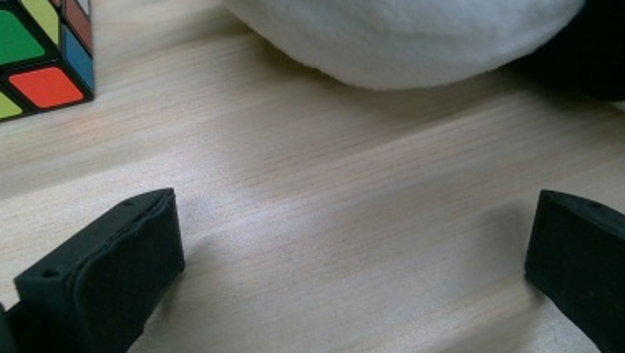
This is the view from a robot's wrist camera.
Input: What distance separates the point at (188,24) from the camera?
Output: 0.141 metres
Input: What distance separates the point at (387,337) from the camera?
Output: 0.088 metres
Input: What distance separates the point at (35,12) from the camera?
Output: 0.101 metres
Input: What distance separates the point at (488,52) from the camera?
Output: 0.074 metres
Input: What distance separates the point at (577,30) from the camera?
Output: 0.087 metres
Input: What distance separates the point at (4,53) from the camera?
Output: 0.102 metres
